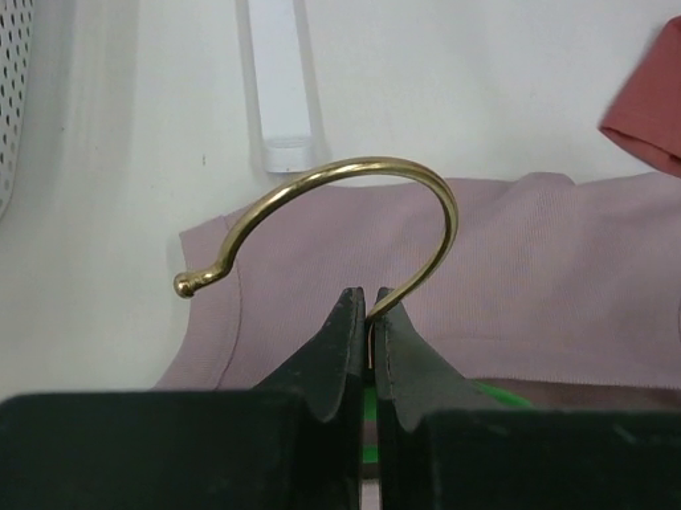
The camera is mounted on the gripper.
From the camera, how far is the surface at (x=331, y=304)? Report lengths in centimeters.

about 26.9cm

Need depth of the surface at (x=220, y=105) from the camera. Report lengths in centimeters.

about 32.3cm

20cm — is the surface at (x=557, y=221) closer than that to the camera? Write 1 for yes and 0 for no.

0

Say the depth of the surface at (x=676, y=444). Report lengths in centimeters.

about 3.1cm

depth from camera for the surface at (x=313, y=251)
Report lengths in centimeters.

about 27.8cm

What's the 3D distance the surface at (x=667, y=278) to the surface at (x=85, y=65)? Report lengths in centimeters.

about 36.5cm

